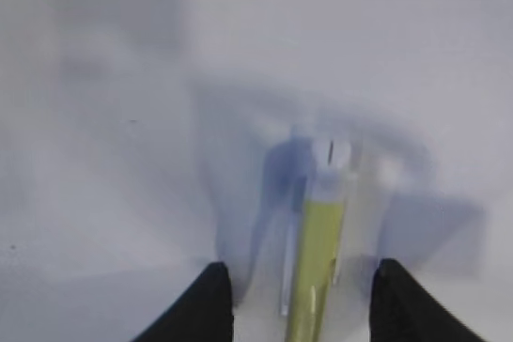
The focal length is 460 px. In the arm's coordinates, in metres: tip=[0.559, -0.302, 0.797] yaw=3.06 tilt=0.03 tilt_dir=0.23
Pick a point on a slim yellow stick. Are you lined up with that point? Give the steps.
Slim yellow stick: pixel (315, 299)
Where the gripper would land: (298, 274)
Error right in the picture ≈ 0.004 m
Error up in the picture ≈ -0.002 m
Picture right, in the arm's axes = (cos(yaw), sin(yaw)) = (cos(3.06), sin(3.06)) = (-0.997, 0.082)
Picture up, in the arm's axes = (-sin(yaw), cos(yaw)) = (-0.082, -0.997)
Move = error right · picture right + error up · picture up = 0.004 · (-0.997, 0.082) + (-0.002) · (-0.082, -0.997) = (-0.004, 0.002) m
New position = tip + move = (0.559, -0.302) + (-0.004, 0.002) = (0.555, -0.300) m
Length of the move = √((-0.004)² + 0.002²) = 0.004 m
Lined up (within 0.02 m)? 0.004 < 0.02, so yes
